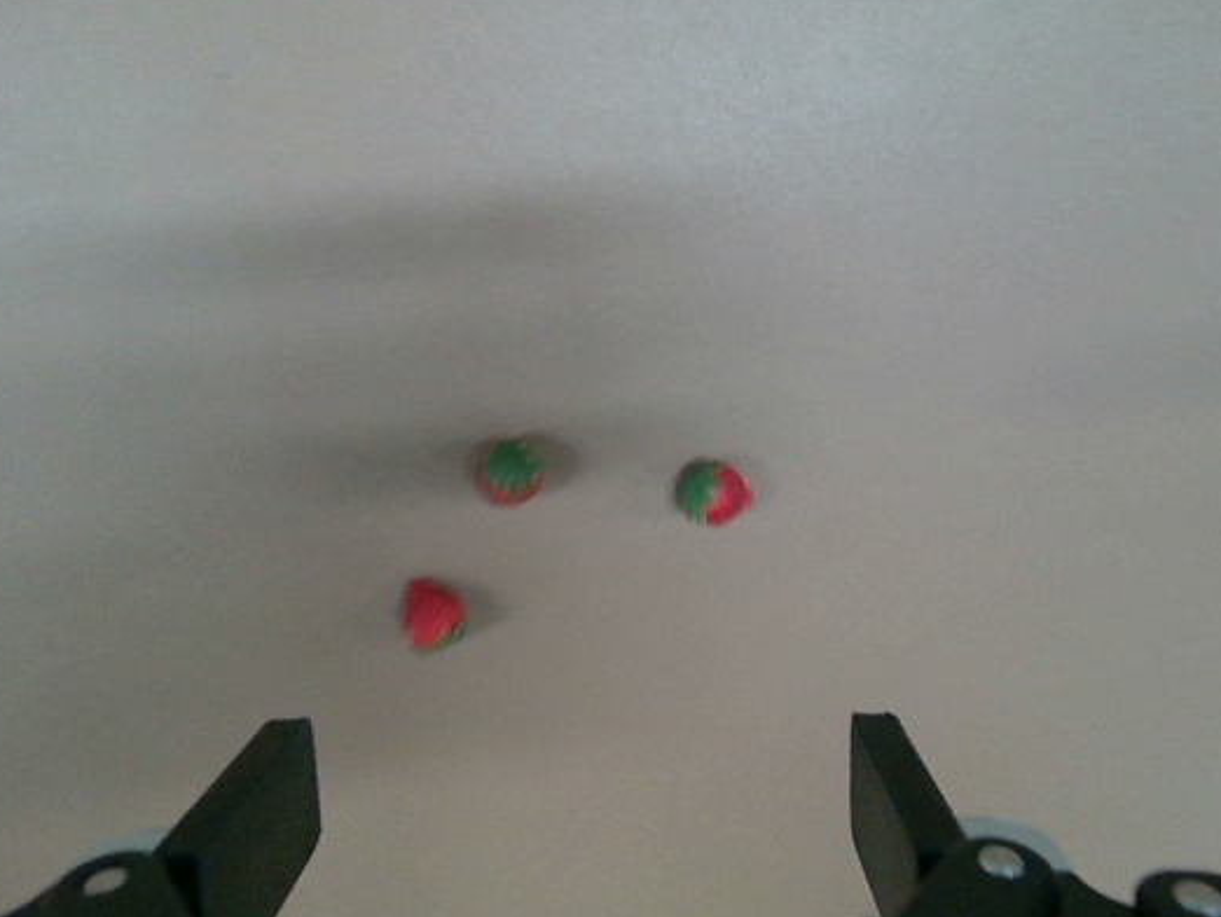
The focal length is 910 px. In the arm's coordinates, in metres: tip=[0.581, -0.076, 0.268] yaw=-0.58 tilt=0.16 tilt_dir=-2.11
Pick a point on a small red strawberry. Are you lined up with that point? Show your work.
Small red strawberry: at (433, 609)
Where the gripper would land: (611, 369)
Gap right in the image ~ -0.090 m
Gap up in the image ~ -0.116 m
Image right, in the arm's axes = (cos(yaw), sin(yaw)) = (cos(-0.58), sin(-0.58)) = (0.836, -0.548)
Image up, in the arm's axes = (-sin(yaw), cos(yaw)) = (0.548, 0.836)
Move = gap right * image right + gap up * image up = -0.090 * (0.836, -0.548) + (-0.116) * (0.548, 0.836) = (-0.139, -0.048) m
New position = tip + move = (0.581, -0.076) + (-0.139, -0.048) = (0.442, -0.124) m
Length of the move = sqrt((-0.139)**2 + (-0.048)**2) = 0.147 m
Lined up (within 0.02 m)? 0.147 >= 0.02, so no
